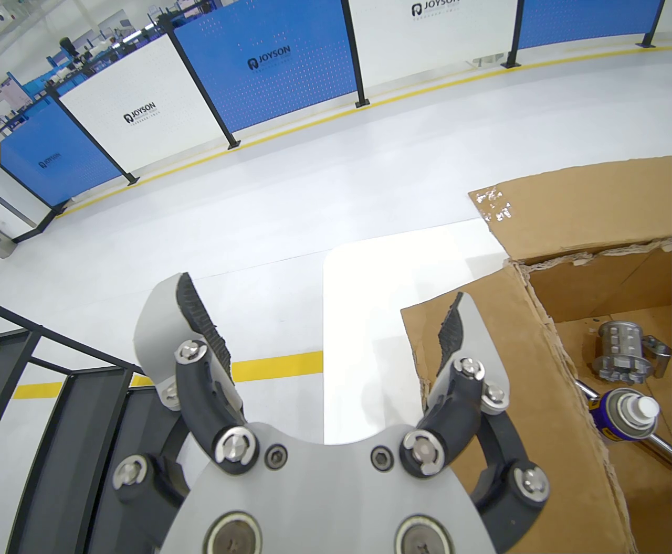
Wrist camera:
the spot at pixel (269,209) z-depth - 185.2 centimetres
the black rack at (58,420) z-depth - 88.4 centimetres
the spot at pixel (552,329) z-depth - 19.7 centimetres
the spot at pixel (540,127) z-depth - 163.3 centimetres
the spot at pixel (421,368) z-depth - 25.8 centimetres
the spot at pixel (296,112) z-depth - 255.0 centimetres
